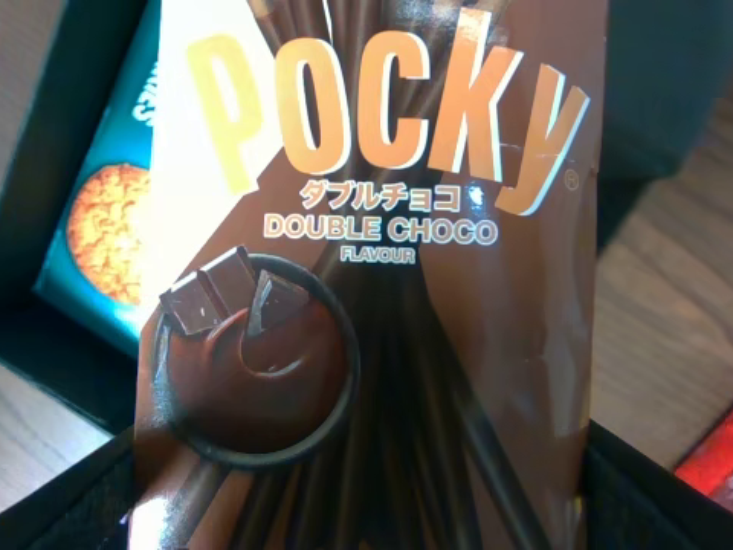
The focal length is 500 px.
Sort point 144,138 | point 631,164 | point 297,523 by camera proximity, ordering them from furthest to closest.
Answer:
point 144,138 → point 631,164 → point 297,523

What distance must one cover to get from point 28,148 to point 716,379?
0.991 feet

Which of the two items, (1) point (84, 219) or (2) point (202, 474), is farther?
(1) point (84, 219)

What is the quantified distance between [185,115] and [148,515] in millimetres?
64

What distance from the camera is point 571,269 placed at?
0.08 m

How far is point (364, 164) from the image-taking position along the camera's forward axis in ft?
0.26

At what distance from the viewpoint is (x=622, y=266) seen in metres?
0.22

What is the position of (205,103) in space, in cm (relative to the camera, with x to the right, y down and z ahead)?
(-2.6, -2.8, 7.9)

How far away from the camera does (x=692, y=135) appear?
0.15m

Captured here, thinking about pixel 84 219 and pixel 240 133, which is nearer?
pixel 240 133

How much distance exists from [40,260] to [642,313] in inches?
10.71

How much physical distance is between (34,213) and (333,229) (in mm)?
179

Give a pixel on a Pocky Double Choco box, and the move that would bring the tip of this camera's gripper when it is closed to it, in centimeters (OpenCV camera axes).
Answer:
[359, 262], offset (0.1, -3.7, -1.6)

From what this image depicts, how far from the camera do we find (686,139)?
0.14 metres

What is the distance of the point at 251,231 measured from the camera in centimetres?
7.9

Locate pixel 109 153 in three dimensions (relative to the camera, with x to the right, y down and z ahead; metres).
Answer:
(-0.109, -0.051, 0.205)

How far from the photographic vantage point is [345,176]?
7.9cm

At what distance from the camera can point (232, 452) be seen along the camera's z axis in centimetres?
7.7
